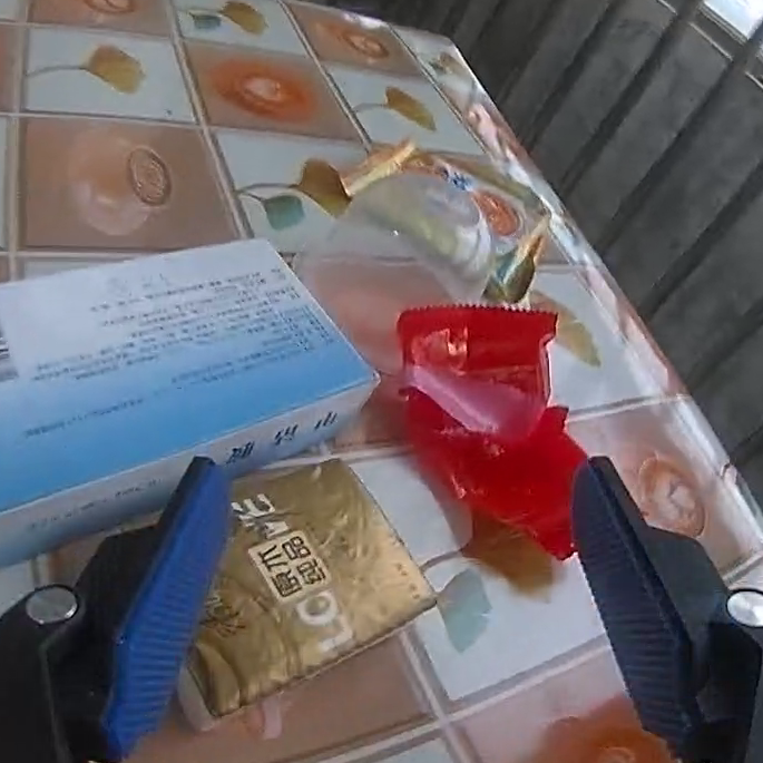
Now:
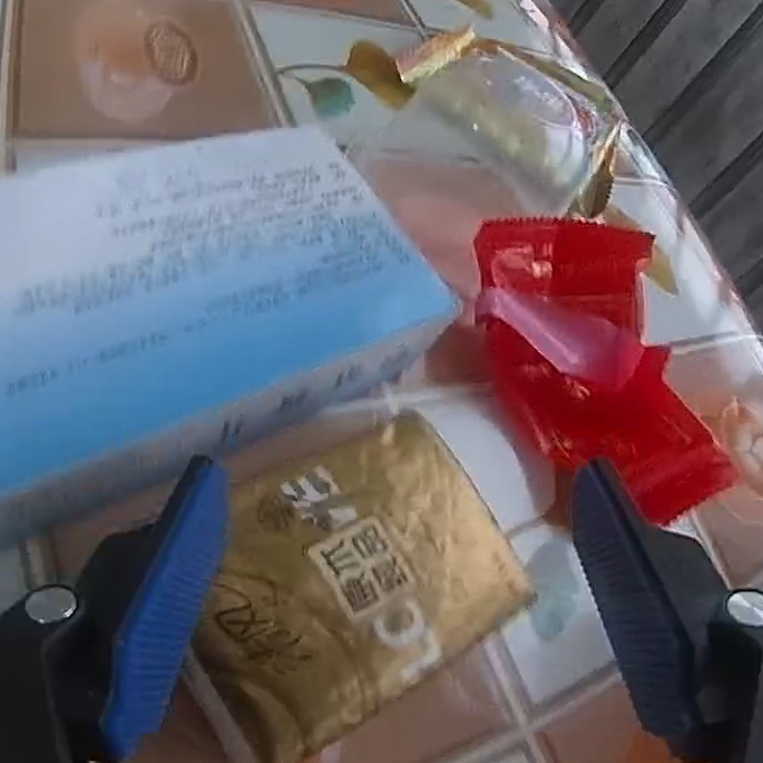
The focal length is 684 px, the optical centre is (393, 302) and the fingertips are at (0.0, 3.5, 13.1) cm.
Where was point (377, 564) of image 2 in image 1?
[301, 564]
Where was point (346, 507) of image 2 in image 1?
[280, 522]
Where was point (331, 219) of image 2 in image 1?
[272, 313]
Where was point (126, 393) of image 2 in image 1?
[113, 438]
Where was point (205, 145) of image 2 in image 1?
[176, 255]
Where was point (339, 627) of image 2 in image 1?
[268, 606]
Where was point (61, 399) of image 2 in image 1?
[65, 442]
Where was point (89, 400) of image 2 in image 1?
[86, 444]
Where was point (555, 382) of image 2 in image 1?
[469, 441]
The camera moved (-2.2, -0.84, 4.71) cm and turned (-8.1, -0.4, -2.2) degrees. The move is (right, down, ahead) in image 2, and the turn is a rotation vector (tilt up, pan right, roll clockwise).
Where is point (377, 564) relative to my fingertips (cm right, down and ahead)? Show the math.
Match in image 1: (301, 564)
Lens distortion: significant, but it mostly cancels in the depth
Without the rotation = (301, 564) rotated by (8.1, 0.4, 2.2) degrees = (302, 455)
Parallax in y = 455 - 564 = -109 px
Pixels from centre = 455 - 302 = 153 px
Depth = (focal length * move down - pixels from centre * move ahead) / parallax = (684 * (-0.84) - 153 * 4.71) / (-109) = (-574.56 - 720.63) / (-109) = -1295.19 / (-109) = 11.9 cm
Right of the camera: about -0.3 cm
Down from the camera: about 4.8 cm
From the fingertips = (right, down, depth) - fingertips = (-0.3, 4.8, 11.9) - (0.0, 3.5, 13.1) = (-0.3, 1.3, -1.2) cm
Is that point where the fingertips would close? yes
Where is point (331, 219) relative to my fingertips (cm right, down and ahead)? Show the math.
Match in image 1: (272, 313)
Lens distortion: small
Without the rotation = (272, 313) rotated by (8.1, 0.4, 2.2) degrees = (277, 211)
Parallax in x = 277 - 331 = -54 px
Pixels from centre = 277 - 393 = -116 px
Depth = (focal length * move right - pixels from centre * move ahead) / parallax = (684 * (-2.2) - (-116) * 4.71) / (-54) = (-1504.8 - (-546.36)) / (-54) = -958.44 / (-54) = 17.7 cm
Right of the camera = (x - centre x) * depth / focal length = (331 - 393) * 17.7 / 684 = -1.6 cm
Down from the camera = (y - centre y) * depth / focal length = (219 - 302) * 17.7 / 684 = -2.1 cm
From the fingertips = (right, down, depth) - fingertips = (-1.6, -2.1, 17.7) - (0.0, 3.5, 13.1) = (-1.6, -5.6, 4.6) cm
Is that point where the fingertips would close? no
